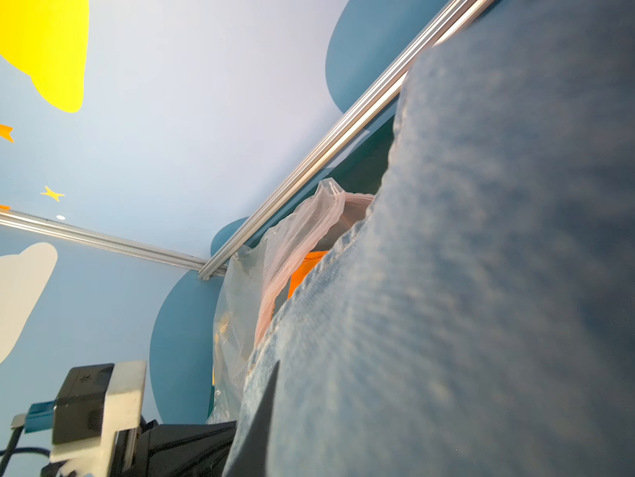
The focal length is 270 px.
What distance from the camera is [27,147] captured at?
0.50 meters

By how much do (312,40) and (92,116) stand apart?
0.42 metres

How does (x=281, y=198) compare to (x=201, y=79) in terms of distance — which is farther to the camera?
(x=281, y=198)

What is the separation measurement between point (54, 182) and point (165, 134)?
1.058ft

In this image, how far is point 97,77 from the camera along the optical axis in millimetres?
405

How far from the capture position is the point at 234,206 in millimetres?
712

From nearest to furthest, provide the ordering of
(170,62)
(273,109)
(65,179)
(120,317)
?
1. (170,62)
2. (273,109)
3. (65,179)
4. (120,317)

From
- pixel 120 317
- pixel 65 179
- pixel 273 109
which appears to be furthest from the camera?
pixel 120 317

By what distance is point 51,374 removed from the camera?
2.091ft

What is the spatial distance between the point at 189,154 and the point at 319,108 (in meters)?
0.29

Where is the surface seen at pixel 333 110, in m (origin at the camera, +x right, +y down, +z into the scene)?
(0.029, -0.227, 0.503)

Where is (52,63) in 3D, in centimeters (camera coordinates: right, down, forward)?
(-41.4, -25.4, 38.1)

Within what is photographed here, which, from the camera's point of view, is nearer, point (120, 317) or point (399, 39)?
point (399, 39)

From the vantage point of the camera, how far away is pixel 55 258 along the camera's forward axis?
2.341 ft

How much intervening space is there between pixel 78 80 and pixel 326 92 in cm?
41.5

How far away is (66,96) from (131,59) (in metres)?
0.15

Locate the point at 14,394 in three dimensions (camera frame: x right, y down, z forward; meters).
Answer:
(-0.703, 0.338, 0.587)

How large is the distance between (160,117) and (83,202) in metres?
0.37

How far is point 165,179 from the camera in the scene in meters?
0.61

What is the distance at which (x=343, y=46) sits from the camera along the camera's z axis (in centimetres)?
41.4

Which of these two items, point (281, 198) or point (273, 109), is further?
point (281, 198)

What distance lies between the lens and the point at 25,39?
0.35 meters

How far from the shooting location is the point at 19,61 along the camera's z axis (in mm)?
373
